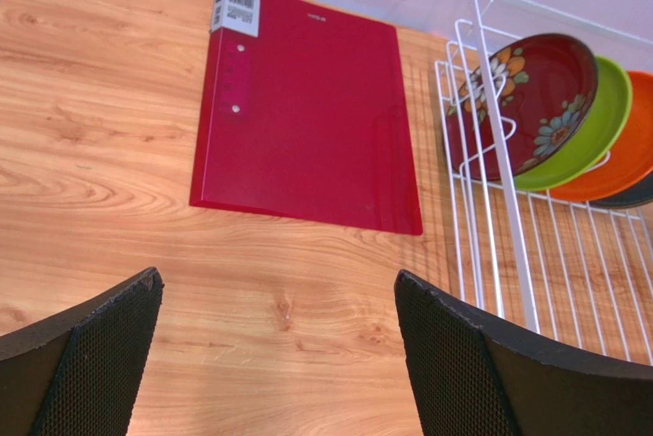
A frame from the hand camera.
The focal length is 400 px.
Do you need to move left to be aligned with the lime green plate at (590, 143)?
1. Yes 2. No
2.

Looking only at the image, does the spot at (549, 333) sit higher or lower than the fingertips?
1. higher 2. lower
2.

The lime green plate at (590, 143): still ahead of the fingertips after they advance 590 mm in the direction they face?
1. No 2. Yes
1.

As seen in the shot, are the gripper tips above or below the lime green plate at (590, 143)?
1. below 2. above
1.

